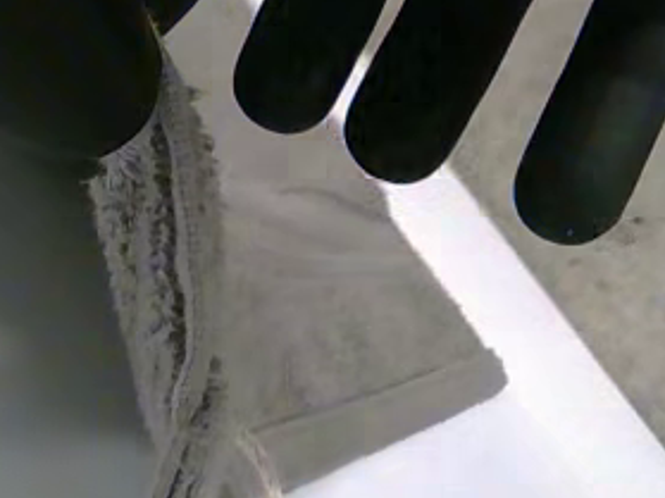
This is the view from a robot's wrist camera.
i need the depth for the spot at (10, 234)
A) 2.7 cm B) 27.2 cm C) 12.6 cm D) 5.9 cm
B
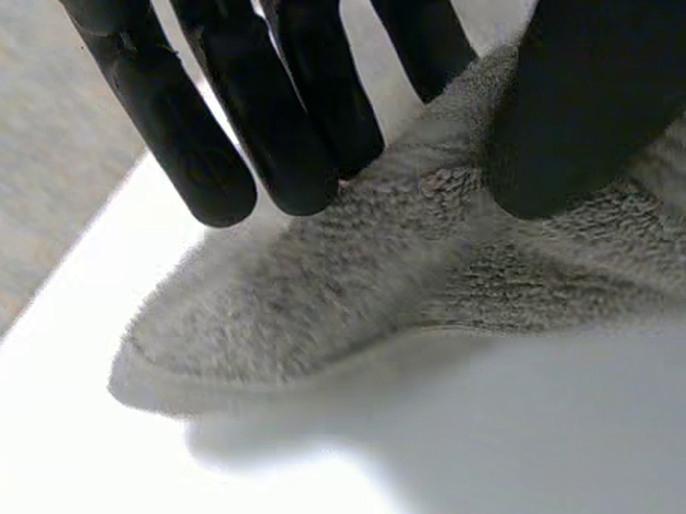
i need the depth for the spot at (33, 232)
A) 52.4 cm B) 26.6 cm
A
